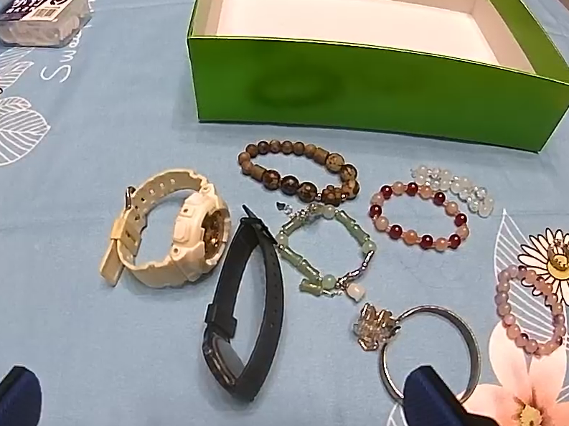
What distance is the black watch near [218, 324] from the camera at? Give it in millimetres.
216 mm
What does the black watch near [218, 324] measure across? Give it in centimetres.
3.7 cm
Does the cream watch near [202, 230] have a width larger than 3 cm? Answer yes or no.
yes
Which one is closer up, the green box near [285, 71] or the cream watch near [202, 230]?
the cream watch
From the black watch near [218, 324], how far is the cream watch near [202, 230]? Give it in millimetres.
47 mm
